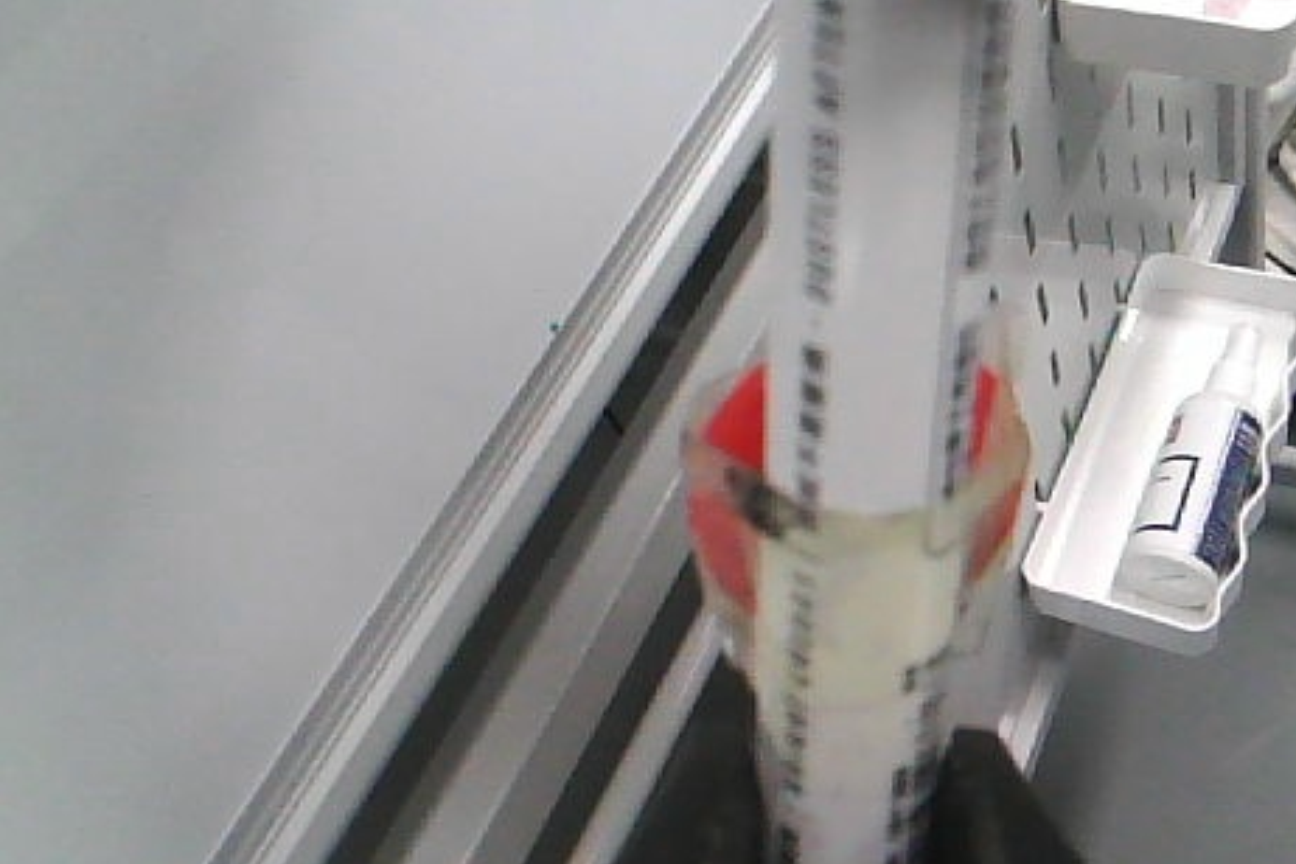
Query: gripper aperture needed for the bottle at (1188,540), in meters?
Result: 0.043 m
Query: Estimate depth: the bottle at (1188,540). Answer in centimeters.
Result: 57.7 cm
